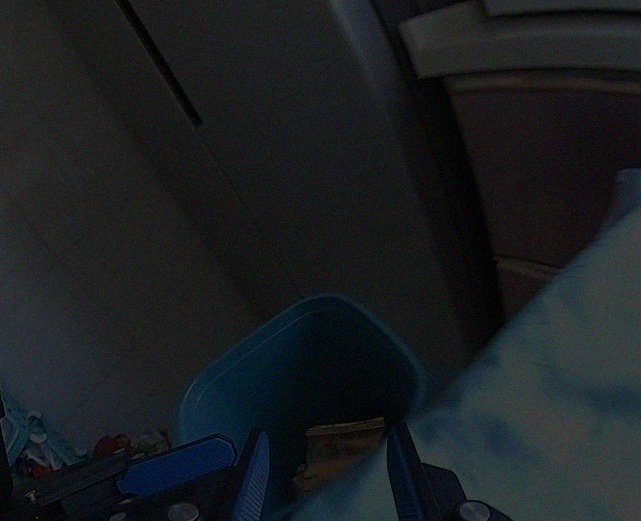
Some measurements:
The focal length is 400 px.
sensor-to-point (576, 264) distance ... 20.4 cm
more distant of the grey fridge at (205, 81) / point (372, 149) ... the grey fridge at (205, 81)
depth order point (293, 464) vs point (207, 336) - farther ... point (207, 336)
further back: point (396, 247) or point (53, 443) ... point (53, 443)
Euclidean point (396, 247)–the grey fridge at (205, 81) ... 48.1 cm
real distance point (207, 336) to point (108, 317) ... 39.0 cm
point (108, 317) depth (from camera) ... 120.8 cm
